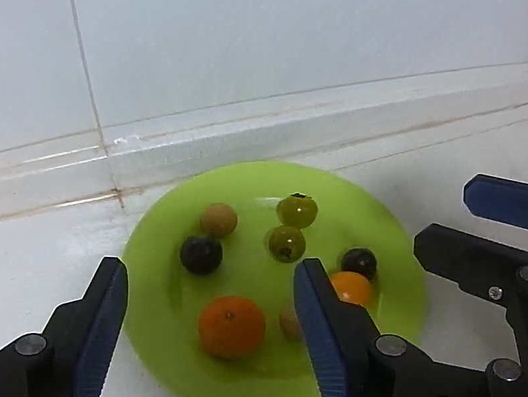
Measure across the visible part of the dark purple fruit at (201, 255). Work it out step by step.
Physical size ≈ 3.0 cm
Endpoints: (179, 254), (221, 257)
Size in the image = √((221 - 179)² + (257 - 254)²) = 42 px
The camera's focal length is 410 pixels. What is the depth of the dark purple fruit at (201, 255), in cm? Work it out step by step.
Depth = focal length × physical size / size in the image = 410 × 3.0 / 42 = 29.3 cm
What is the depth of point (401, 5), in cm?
32.4
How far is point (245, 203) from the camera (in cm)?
33.4
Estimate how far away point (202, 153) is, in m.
0.357
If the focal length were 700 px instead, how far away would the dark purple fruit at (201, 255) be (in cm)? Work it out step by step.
Depth = focal length × physical size / size in the image = 700 × 3.0 / 42 = 50.0 cm
